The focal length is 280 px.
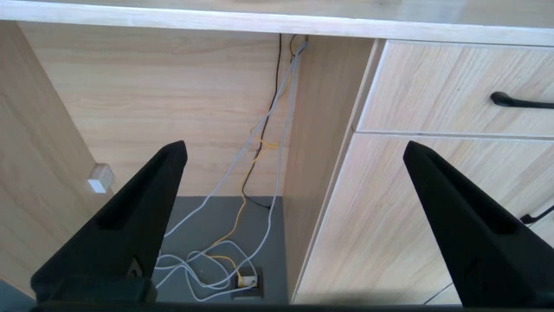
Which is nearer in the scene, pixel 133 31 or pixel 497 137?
pixel 497 137

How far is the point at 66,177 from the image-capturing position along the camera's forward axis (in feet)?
2.99

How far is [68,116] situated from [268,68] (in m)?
0.67

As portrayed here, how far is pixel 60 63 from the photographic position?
79.5 centimetres

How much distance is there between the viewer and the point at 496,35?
0.31 m

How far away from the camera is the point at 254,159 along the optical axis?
1.09 m

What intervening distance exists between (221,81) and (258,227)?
1.986ft

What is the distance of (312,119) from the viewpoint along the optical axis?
0.64m

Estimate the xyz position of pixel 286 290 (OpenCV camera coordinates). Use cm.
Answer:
(3.4, 46.5, 103.6)

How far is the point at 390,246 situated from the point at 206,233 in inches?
29.58

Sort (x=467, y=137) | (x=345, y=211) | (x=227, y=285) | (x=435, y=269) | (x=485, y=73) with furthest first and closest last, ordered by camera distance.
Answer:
(x=227, y=285), (x=435, y=269), (x=345, y=211), (x=467, y=137), (x=485, y=73)

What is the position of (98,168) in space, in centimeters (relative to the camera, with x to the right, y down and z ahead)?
(-68.5, 1.7, 107.3)

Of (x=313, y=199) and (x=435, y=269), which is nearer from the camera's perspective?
(x=313, y=199)

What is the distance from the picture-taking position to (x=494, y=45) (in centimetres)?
32.1

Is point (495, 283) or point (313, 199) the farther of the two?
point (313, 199)

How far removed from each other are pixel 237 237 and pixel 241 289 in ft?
0.64

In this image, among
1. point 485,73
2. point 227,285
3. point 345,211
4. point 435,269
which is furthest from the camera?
point 227,285

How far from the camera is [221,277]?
1.04 m

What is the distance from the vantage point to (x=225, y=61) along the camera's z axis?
0.81 meters

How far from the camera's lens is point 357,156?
0.43 meters

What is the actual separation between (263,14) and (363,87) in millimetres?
158

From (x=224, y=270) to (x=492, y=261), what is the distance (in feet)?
3.54

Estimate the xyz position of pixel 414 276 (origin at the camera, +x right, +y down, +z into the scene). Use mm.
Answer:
(370, 304, 758)
